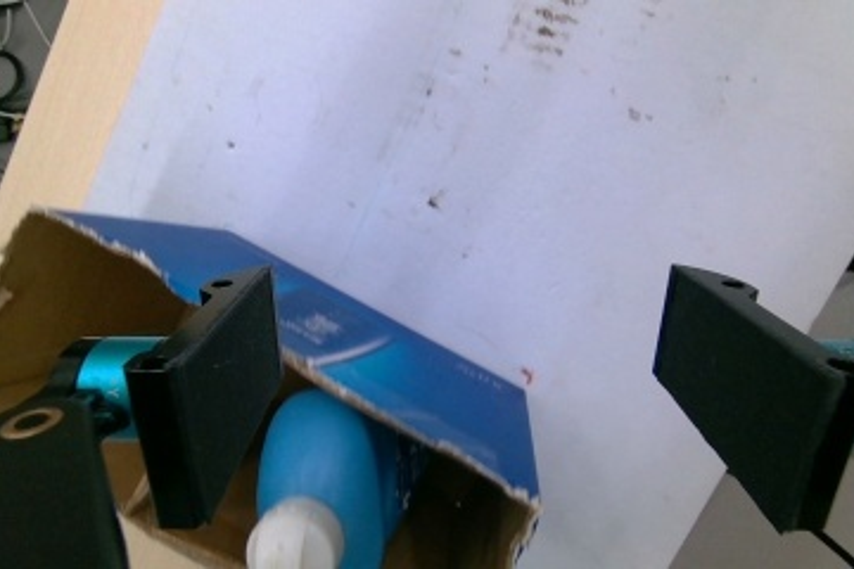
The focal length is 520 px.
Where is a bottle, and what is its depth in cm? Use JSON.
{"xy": [342, 468], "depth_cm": 19.6}
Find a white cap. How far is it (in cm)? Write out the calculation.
Position in the image: (297, 536)
Opposite edges: (252, 533), (342, 533)
Size in the image = 342 - 252 = 90 px
Real size ≈ 3.1 cm
Distance = focal length * real size / size in the image = 520 * 3.1 / 90 = 17.9 cm
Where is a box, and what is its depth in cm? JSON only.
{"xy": [100, 276], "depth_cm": 28.3}
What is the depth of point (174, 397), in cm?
6.9
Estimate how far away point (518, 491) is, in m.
0.193
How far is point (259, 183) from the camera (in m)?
0.373
